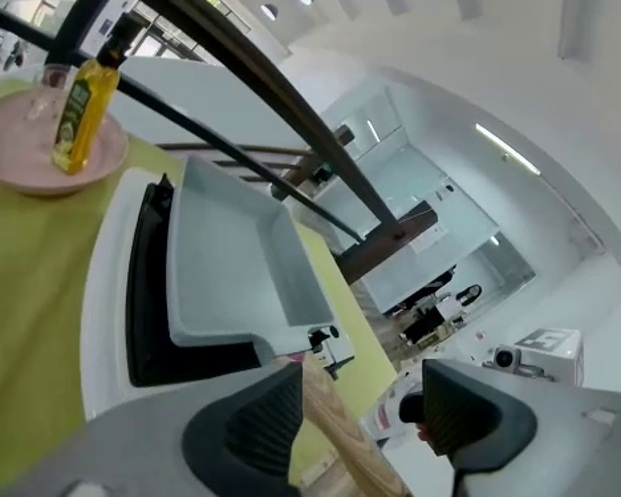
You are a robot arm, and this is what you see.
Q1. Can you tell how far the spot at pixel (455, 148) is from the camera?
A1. 2.91 m

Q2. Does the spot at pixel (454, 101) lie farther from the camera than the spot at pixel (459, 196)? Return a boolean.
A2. false

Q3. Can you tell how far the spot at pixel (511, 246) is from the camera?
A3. 2.23 m

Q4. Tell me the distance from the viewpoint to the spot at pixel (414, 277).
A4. 2.91 m

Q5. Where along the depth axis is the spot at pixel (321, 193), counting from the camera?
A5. 4.22 m

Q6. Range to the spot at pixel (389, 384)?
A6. 0.45 m

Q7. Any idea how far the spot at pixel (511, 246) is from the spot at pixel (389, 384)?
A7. 3.51 m

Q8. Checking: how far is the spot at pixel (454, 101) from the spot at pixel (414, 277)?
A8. 2.49 m

